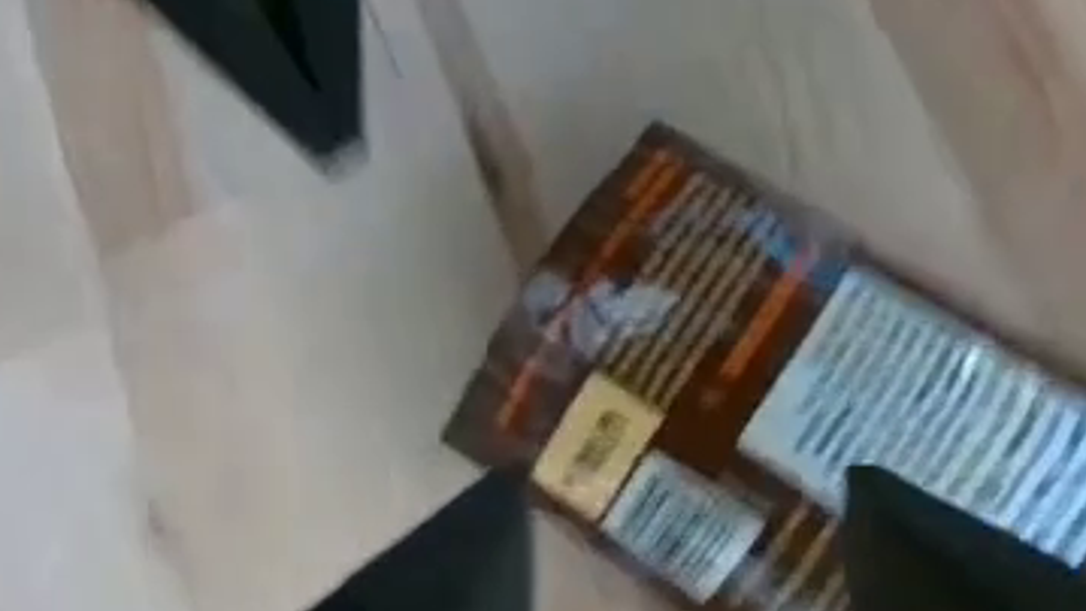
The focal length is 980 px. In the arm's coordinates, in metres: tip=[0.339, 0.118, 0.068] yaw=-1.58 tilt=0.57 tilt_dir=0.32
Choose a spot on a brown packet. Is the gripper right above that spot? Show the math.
Brown packet: at (721, 361)
Going straight down, the gripper lands at: (745, 507)
Error right in the picture ≈ -0.003 m
Error up in the picture ≈ 0.028 m
Picture right, in the arm's axes = (cos(yaw), sin(yaw)) = (cos(-1.58), sin(-1.58)) = (-0.009, -1.000)
Picture up, in the arm's axes = (-sin(yaw), cos(yaw)) = (1.000, -0.009)
Move = error right · picture right + error up · picture up = -0.003 · (-0.009, -1.000) + 0.028 · (1.000, -0.009) = (0.028, 0.003) m
New position = tip + move = (0.339, 0.118) + (0.028, 0.003) = (0.367, 0.121) m
Distance to move = √(0.028² + 0.003²) = 0.028 m
Lined up (within 0.02 m)? 0.028 ≥ 0.02, so no
